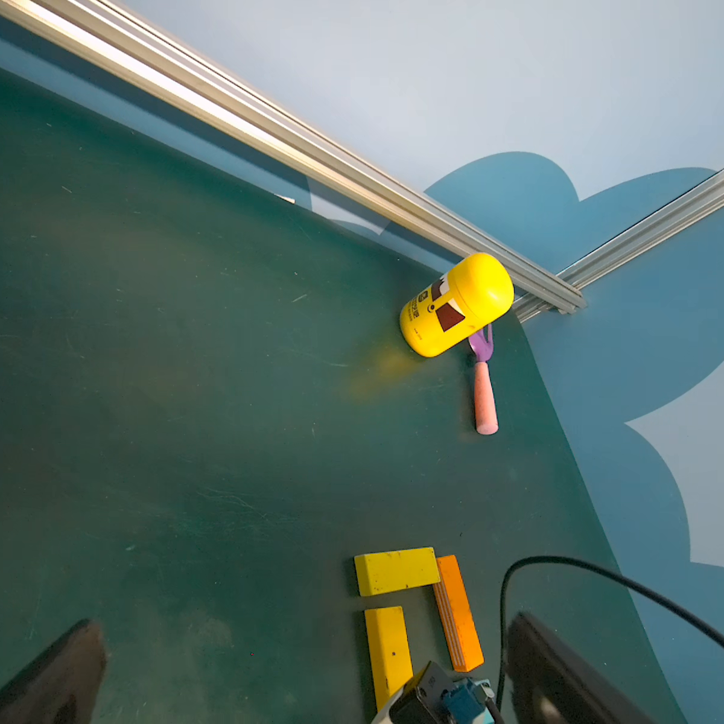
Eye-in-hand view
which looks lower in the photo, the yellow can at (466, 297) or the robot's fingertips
the robot's fingertips
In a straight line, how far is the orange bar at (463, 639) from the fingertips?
approx 12.7 inches
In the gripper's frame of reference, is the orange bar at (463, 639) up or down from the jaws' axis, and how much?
9.8 inches down
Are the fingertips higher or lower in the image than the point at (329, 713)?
higher
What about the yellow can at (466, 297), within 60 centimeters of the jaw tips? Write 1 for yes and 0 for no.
1
